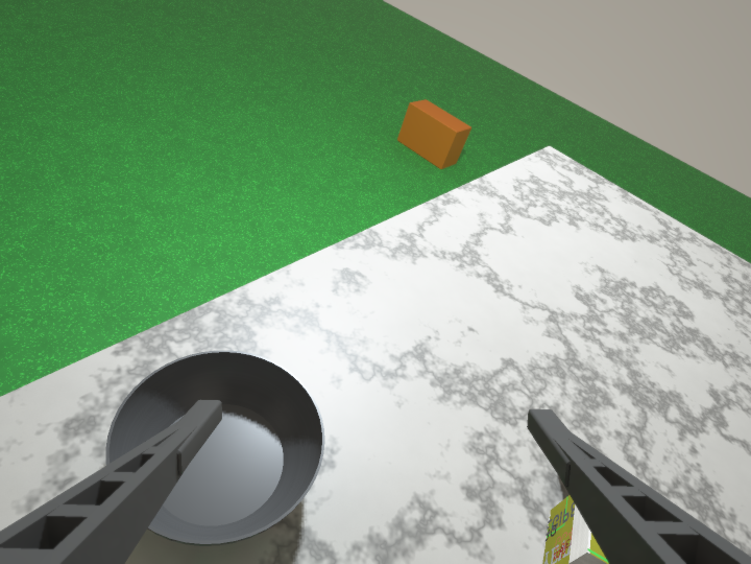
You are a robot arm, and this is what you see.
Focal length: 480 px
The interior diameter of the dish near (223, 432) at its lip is 5.4 inches.
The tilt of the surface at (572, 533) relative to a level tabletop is 90°.
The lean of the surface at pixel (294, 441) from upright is 39°.
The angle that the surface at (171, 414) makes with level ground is 48°.
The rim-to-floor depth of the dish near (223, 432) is 1.5 inches.
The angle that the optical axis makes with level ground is 40°.
